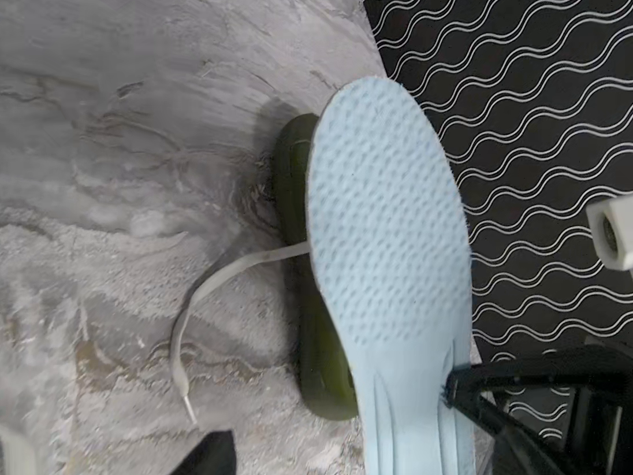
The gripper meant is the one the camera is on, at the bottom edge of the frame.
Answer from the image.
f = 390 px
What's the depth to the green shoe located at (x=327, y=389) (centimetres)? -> 29.9 cm or so.
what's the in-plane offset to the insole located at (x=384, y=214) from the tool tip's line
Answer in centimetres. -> Needs 0.9 cm to the right and 1.2 cm up to point at the insole located at (x=384, y=214).
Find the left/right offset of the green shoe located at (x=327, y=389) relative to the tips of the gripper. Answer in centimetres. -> I'd say 3.1 cm to the left.
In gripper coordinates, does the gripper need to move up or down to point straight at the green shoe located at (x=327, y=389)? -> For pointing at the green shoe located at (x=327, y=389), the required vertical shift in the gripper's own frame is down.
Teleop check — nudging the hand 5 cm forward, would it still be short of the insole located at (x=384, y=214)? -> Yes.
